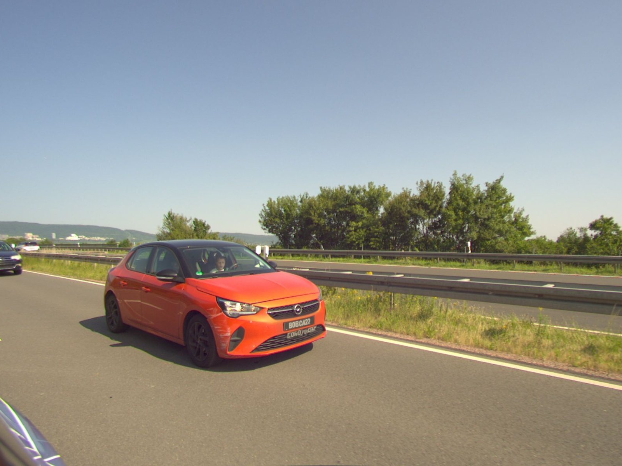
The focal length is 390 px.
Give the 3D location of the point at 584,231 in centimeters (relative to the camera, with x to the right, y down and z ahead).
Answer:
(1509, -8, 2075)

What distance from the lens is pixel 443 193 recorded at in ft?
86.2

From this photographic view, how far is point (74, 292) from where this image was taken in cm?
1140

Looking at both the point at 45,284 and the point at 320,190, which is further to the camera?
the point at 320,190

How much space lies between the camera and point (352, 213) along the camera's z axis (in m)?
28.7

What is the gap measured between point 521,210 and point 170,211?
129 ft

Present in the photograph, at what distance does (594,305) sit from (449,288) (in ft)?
6.47

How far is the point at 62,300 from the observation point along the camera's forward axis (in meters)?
9.80

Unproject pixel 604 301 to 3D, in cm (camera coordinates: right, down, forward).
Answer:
(378, 86, 484)

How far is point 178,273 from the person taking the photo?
6088mm

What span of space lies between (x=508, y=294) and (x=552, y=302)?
0.61 metres

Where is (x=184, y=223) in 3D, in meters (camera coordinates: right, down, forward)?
(-16.30, -1.27, 51.03)

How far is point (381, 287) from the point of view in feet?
23.2

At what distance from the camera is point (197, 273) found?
248 inches

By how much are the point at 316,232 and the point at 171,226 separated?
1082 inches

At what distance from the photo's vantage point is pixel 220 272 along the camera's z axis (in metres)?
6.56

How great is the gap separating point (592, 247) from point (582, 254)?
1.41 m

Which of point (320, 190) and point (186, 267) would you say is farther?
point (320, 190)

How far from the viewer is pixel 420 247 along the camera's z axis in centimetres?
2661

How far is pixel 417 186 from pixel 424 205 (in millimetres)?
2681

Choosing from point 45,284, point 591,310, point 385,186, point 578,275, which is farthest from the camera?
point 385,186

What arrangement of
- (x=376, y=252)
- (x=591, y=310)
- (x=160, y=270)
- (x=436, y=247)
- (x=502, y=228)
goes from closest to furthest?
(x=591, y=310) < (x=160, y=270) < (x=502, y=228) < (x=436, y=247) < (x=376, y=252)

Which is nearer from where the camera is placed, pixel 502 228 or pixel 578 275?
pixel 578 275
